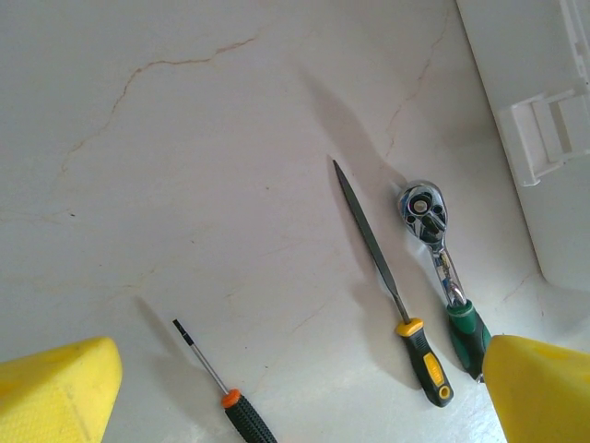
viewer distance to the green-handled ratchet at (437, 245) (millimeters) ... 233
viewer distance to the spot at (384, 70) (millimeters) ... 238
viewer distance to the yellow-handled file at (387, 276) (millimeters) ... 232
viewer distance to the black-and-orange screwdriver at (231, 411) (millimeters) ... 191
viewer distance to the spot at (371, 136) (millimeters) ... 234
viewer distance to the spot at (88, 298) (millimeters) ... 177
